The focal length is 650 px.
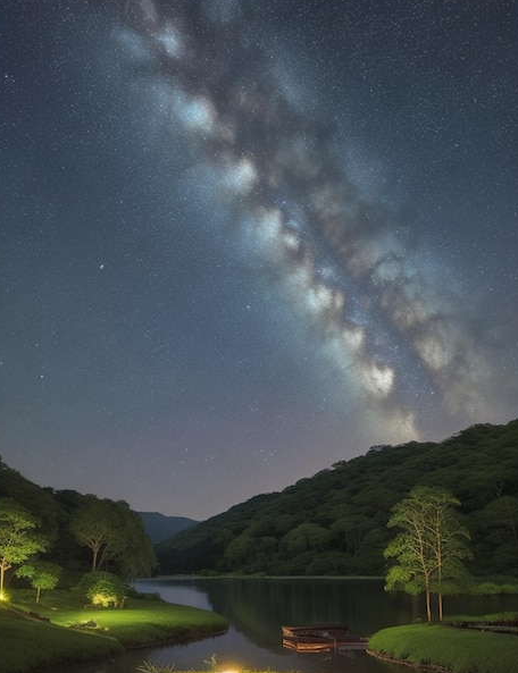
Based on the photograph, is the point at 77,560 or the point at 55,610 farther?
the point at 77,560

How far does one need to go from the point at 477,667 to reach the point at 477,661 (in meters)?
0.38

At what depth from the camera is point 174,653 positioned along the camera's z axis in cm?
4486

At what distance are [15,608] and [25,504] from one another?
22556 millimetres

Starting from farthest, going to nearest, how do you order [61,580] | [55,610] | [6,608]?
[61,580]
[55,610]
[6,608]

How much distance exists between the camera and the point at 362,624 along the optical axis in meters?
60.4

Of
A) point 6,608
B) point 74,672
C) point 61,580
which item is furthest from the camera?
point 61,580

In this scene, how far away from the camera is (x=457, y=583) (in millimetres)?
49237

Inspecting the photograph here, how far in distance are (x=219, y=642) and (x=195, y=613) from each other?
487 inches

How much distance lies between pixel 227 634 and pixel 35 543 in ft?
61.6

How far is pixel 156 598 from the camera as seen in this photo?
74.1 m

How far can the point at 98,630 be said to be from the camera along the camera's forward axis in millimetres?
46786

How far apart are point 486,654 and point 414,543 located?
53.9ft

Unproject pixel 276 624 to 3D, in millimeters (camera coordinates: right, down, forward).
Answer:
(1724, 28243, 63477)

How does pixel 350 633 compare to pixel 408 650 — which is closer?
pixel 408 650

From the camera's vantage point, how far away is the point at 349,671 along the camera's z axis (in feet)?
124

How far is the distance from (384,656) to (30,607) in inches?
1146

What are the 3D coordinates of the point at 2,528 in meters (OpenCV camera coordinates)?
(-22.24, 16.72, 56.45)

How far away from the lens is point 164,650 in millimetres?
45713

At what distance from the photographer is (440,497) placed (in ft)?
157

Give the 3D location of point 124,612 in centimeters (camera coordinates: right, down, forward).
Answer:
(-1208, 2483, 5838)

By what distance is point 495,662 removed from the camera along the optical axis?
31776 mm

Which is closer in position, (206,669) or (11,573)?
(206,669)
